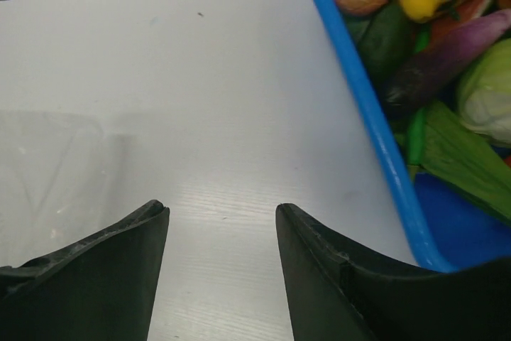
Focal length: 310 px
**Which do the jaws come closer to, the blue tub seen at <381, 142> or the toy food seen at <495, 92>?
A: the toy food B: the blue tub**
B

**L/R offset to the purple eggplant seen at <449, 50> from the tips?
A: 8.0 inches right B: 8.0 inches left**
A

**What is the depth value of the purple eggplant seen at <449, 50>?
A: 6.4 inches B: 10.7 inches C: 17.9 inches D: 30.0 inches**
B

